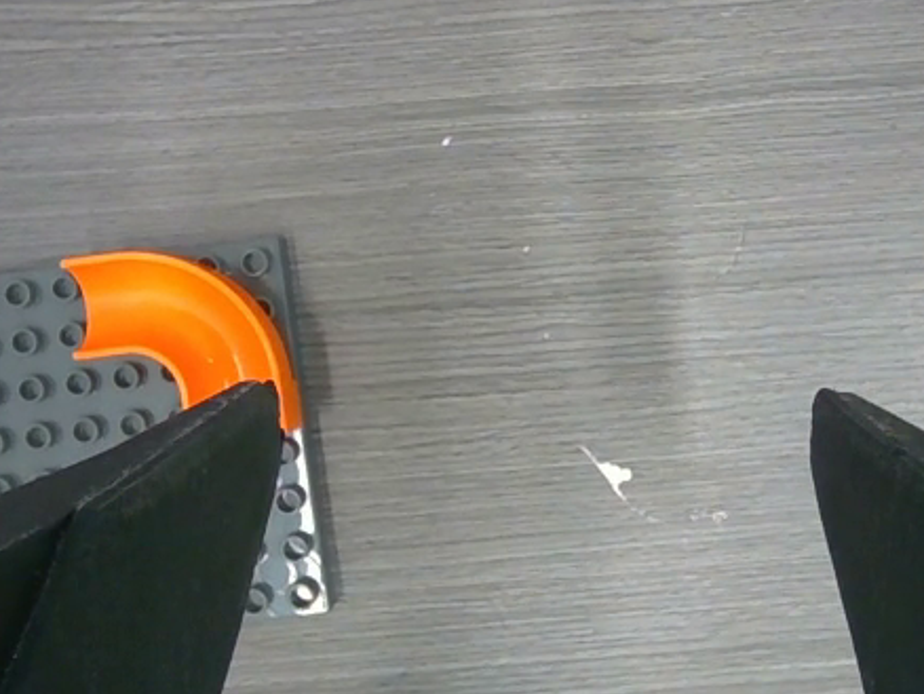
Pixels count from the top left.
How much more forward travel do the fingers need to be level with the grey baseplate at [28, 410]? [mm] Approx. 83 millimeters
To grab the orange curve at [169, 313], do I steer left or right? Left
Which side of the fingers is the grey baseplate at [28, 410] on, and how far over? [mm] Left 174 millimeters
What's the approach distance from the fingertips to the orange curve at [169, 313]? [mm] Approx. 99 millimeters
